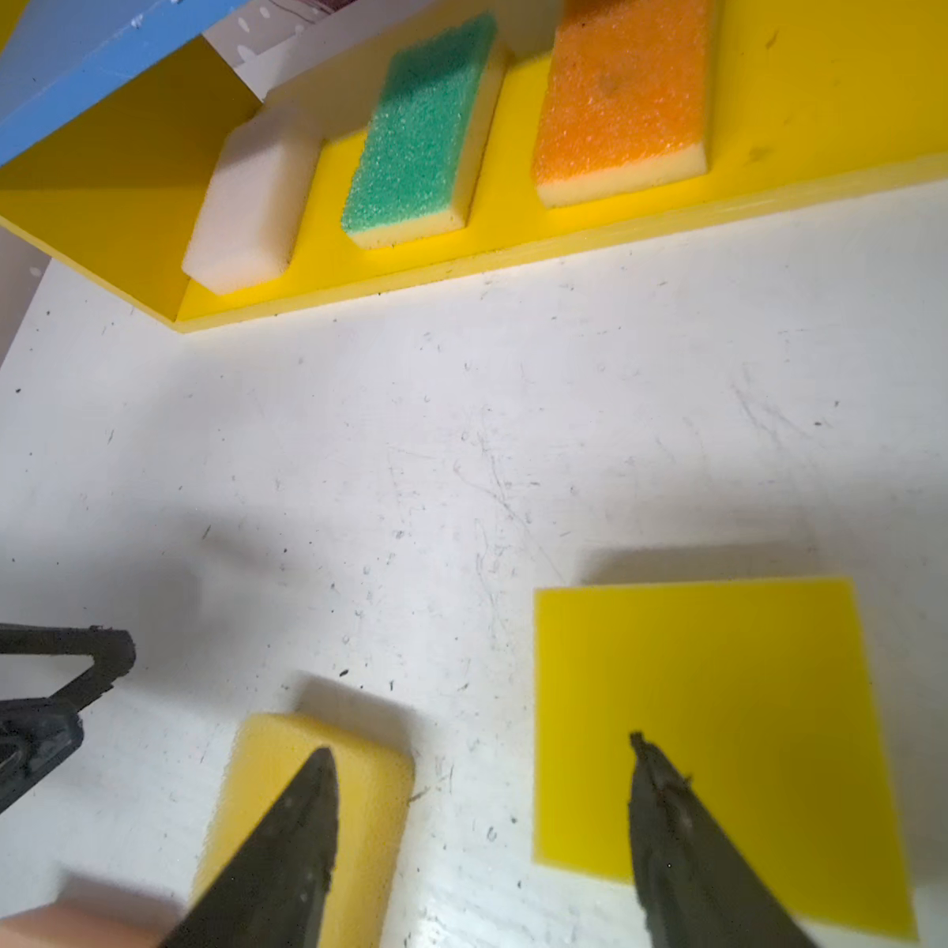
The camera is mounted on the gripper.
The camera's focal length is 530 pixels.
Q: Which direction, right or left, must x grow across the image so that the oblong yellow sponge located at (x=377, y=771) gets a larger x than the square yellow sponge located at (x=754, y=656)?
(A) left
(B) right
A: A
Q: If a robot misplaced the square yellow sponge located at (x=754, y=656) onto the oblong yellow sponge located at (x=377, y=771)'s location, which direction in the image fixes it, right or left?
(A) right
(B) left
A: A
